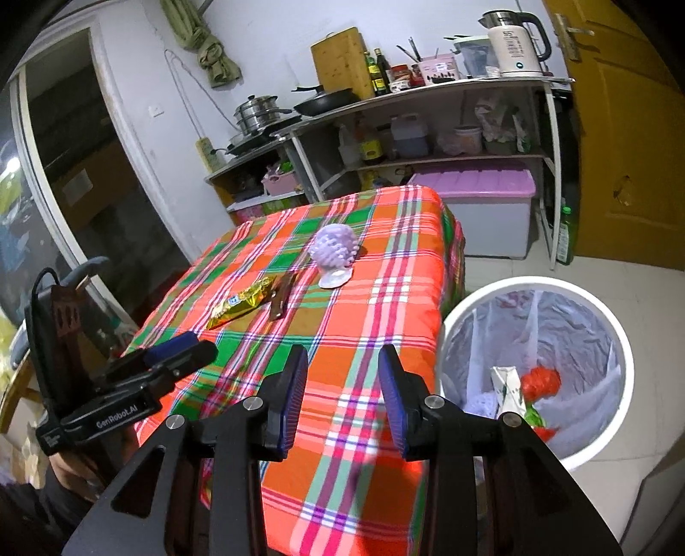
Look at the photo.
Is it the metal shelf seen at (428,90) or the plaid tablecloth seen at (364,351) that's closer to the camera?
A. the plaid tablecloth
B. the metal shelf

A. the plaid tablecloth

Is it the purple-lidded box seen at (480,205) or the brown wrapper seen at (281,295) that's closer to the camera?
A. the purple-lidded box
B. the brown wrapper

B. the brown wrapper

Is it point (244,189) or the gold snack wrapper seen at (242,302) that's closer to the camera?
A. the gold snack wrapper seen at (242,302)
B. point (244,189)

A. the gold snack wrapper seen at (242,302)

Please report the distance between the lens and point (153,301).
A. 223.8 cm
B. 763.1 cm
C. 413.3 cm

A. 223.8 cm

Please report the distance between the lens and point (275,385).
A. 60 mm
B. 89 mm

B. 89 mm

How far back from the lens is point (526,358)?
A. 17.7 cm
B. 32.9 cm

B. 32.9 cm

